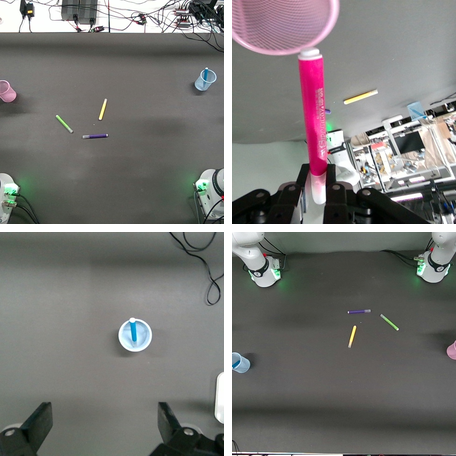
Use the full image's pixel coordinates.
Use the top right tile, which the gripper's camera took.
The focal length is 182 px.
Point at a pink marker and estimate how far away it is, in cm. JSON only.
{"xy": [313, 116], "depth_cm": 12.6}
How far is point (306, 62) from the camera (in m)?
0.106
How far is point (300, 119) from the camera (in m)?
0.745
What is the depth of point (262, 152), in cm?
94.1
